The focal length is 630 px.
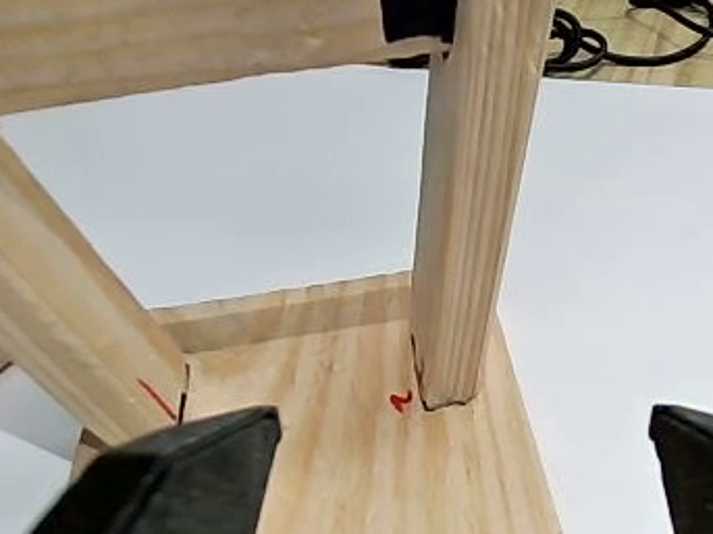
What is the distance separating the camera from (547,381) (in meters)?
0.22

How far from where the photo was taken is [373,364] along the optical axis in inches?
8.10

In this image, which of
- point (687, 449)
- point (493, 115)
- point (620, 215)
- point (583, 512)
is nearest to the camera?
point (687, 449)

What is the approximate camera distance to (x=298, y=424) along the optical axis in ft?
0.63

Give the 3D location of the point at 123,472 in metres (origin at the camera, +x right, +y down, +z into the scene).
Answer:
(-0.025, 0.023, 0.072)

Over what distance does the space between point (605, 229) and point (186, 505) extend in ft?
0.81

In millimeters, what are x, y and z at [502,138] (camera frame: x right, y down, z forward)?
(33, -29, 147)

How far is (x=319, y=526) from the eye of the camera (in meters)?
0.16

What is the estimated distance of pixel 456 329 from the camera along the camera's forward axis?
17.2 centimetres

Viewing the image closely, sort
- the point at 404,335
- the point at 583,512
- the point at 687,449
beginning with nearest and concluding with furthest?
1. the point at 687,449
2. the point at 583,512
3. the point at 404,335

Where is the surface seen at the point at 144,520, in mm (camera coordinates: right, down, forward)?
(-21, 26, 65)

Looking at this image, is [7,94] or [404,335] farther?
[404,335]

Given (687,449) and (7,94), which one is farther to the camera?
(7,94)

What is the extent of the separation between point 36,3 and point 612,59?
36.4 cm

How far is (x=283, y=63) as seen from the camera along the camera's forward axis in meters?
0.15

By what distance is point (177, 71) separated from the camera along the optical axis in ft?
0.49

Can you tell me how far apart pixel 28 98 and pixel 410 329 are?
11.8 centimetres

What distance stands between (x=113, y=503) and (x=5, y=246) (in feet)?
0.38

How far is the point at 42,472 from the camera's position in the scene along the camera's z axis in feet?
0.74

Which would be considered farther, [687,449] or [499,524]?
[499,524]

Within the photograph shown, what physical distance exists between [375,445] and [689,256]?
6.50 inches

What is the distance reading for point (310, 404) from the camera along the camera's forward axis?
19.7 cm

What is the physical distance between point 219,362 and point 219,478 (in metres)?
0.14
